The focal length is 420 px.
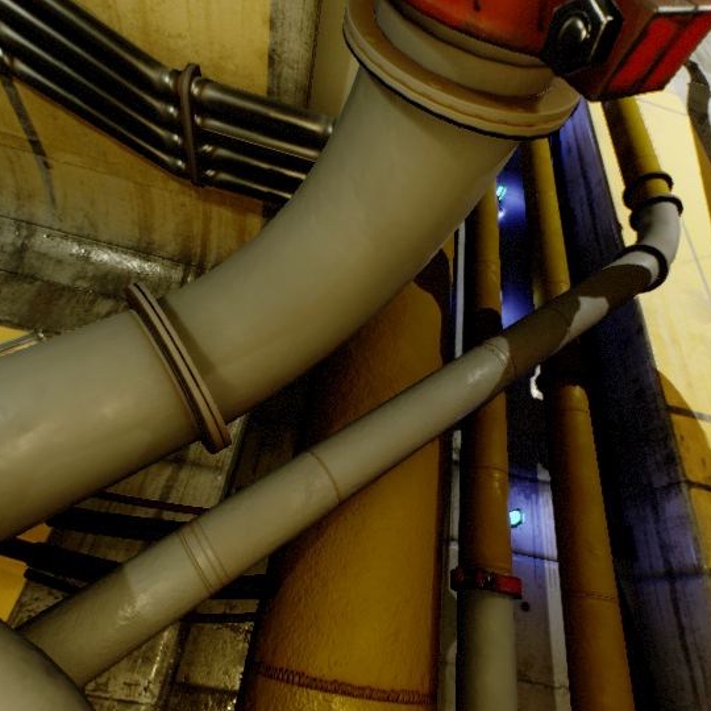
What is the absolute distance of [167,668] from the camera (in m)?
1.47

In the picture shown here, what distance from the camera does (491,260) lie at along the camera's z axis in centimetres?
301

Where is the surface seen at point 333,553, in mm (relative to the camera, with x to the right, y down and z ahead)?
(-82, 741, 1530)

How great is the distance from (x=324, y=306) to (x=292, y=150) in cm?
72

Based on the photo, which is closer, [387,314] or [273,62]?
[273,62]

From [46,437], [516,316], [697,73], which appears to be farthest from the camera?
[697,73]

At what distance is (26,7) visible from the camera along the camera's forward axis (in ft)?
4.68

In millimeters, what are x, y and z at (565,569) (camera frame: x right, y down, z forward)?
(1053, 1078, 2076)

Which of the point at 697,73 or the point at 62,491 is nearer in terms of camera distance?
the point at 62,491

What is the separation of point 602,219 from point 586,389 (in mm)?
1829

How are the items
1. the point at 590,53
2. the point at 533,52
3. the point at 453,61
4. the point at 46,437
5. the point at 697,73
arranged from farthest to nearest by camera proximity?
the point at 697,73
the point at 46,437
the point at 453,61
the point at 533,52
the point at 590,53

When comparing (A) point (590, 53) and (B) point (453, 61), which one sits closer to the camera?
(A) point (590, 53)

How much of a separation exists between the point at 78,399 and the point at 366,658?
1.21 meters

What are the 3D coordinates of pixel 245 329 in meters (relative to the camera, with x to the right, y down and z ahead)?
(-0.35, -0.08, 1.34)

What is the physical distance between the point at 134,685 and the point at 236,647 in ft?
1.83

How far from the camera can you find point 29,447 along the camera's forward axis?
1.08 m

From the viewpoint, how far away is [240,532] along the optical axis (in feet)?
4.41

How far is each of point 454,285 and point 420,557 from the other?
2.30 metres

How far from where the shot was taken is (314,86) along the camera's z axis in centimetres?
168

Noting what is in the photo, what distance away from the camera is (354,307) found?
4.64ft

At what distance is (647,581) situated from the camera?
7.77ft

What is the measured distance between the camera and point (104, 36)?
1.46m

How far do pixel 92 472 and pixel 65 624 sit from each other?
0.43 metres
